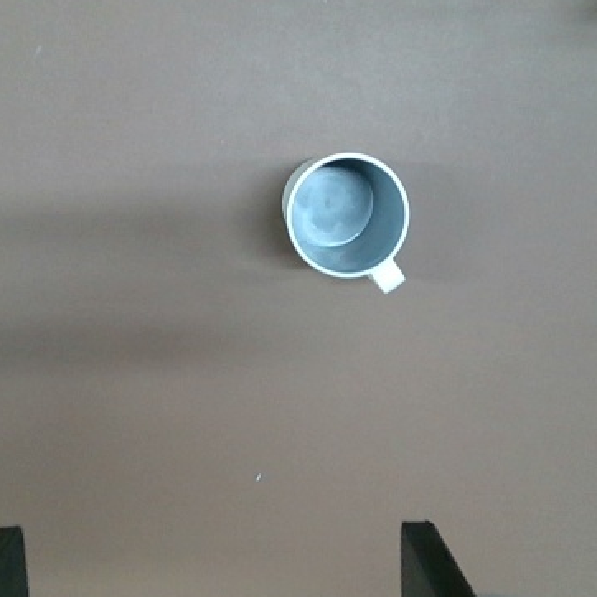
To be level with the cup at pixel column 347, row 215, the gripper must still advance 364 millimeters.
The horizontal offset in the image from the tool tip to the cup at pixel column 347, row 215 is 86 millimeters to the right.
